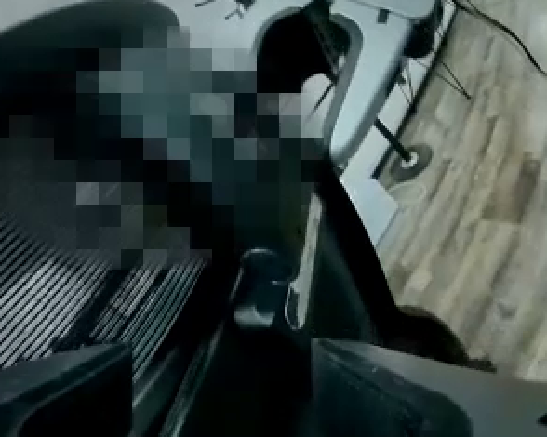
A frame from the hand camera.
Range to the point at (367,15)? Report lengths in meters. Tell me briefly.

0.141 m or so.

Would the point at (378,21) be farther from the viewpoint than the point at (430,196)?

no

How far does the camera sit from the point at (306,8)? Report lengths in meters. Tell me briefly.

Roughly 0.157 m.

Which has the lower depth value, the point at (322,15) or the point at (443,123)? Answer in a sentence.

The point at (322,15) is in front.

